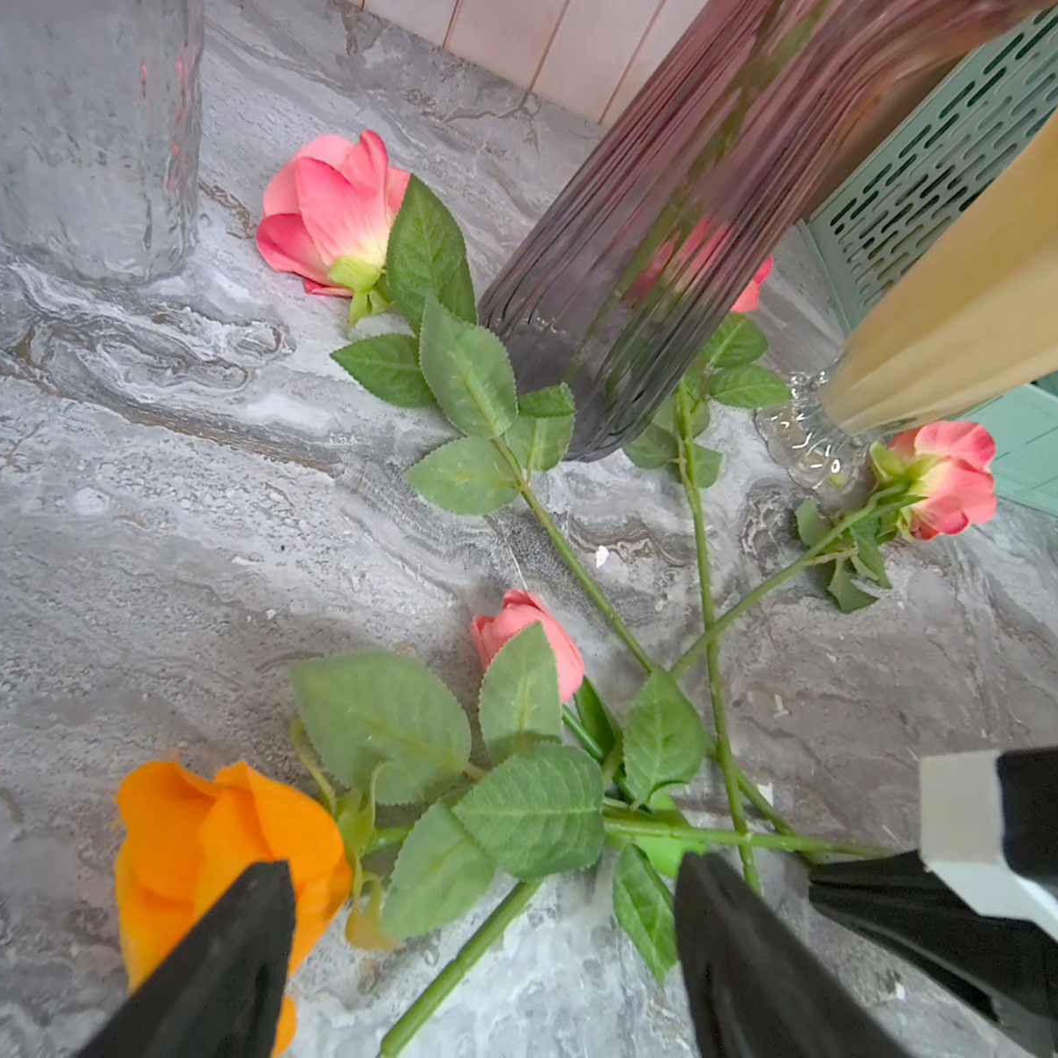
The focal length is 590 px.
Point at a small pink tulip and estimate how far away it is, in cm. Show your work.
Pixel: (337, 192)
Opposite edges: (265, 190), (390, 226)
Size in pixels = sqrt((390 - 265)^2 + (226 - 190)^2) = 130 px
True size ≈ 5.4 cm
Distance from the camera = focal length * true size / size in pixels = 590 * 5.4 / 130 = 24.5 cm
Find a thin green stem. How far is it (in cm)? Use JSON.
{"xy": [490, 931], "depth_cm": 19.2}
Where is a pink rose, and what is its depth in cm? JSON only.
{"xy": [525, 607], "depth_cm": 22.5}
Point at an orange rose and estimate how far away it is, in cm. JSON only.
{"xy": [237, 821], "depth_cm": 13.7}
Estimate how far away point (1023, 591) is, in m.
0.460
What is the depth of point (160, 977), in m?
0.069
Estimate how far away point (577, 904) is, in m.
0.217
